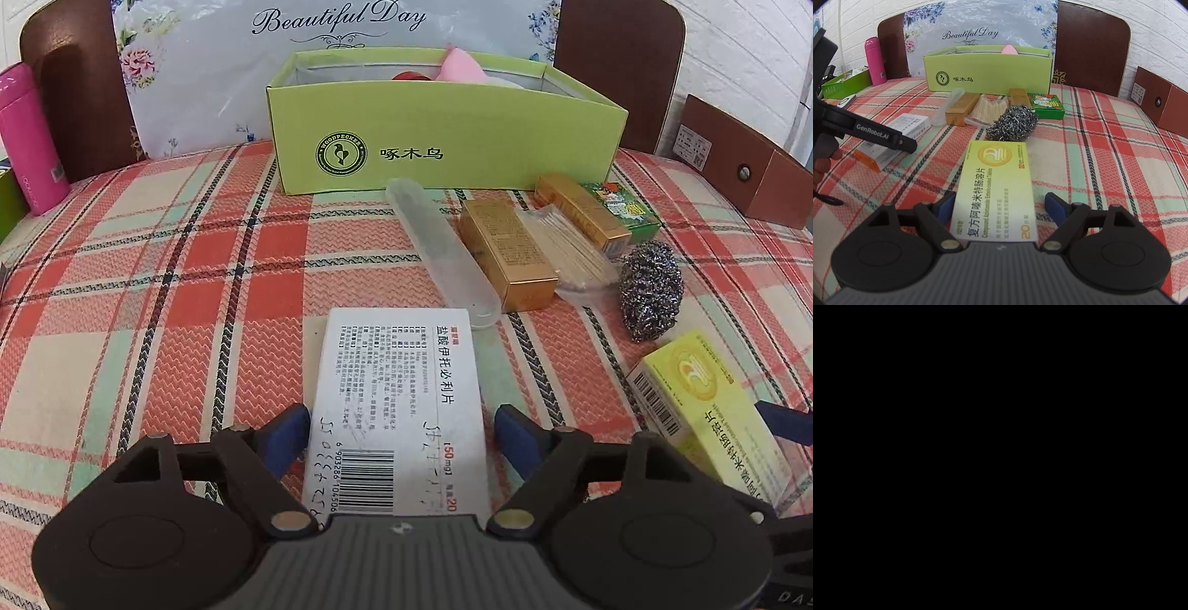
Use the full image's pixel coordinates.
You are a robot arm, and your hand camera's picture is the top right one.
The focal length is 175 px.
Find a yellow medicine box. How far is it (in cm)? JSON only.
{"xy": [996, 187], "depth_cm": 15.1}
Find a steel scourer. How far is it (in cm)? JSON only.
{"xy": [1012, 124], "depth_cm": 21.7}
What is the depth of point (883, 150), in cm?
18.4
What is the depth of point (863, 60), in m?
0.537
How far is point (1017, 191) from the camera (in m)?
0.150
